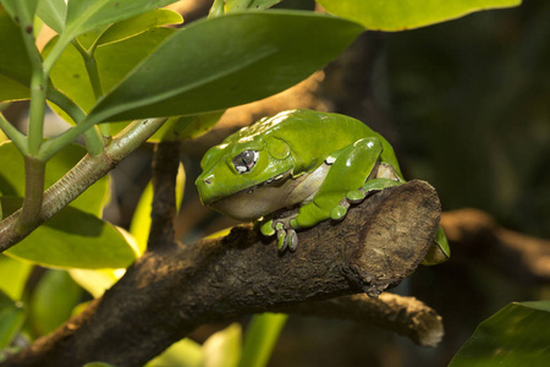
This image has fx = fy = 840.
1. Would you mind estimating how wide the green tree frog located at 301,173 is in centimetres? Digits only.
5.4
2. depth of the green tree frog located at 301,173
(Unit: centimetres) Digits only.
32.4
